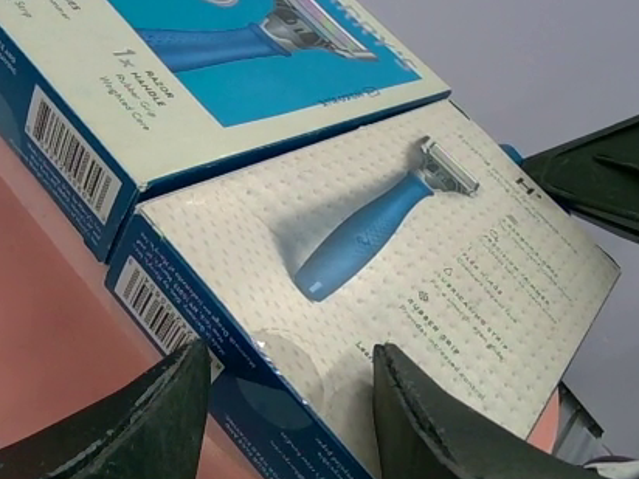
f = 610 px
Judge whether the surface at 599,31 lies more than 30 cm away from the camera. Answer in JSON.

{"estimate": true}

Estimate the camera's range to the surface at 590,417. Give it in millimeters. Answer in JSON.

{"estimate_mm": 845}

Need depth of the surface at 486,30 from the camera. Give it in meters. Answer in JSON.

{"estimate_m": 0.793}

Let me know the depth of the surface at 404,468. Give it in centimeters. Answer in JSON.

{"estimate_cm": 9.9}

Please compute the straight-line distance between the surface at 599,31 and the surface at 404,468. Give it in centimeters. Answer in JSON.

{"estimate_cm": 74.2}

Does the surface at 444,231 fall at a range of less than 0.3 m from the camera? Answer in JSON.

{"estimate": true}

